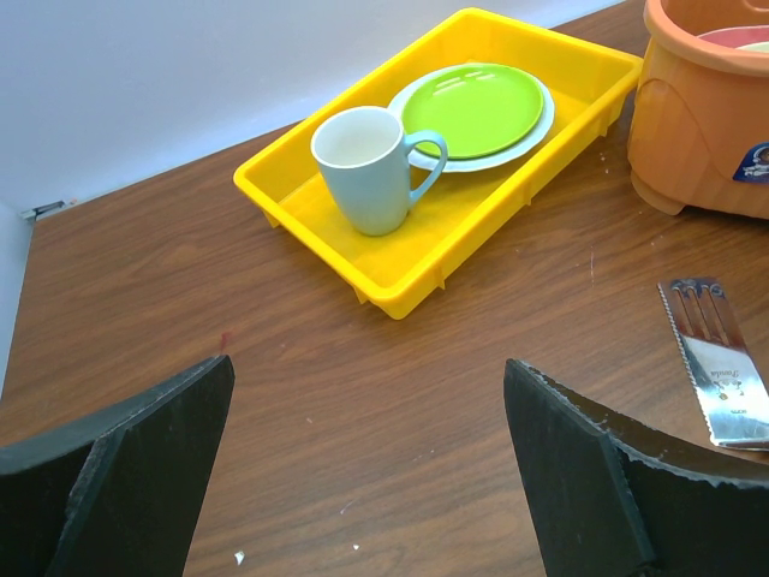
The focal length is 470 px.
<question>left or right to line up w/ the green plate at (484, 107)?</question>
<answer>right</answer>
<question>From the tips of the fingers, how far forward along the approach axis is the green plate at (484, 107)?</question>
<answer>398 mm</answer>
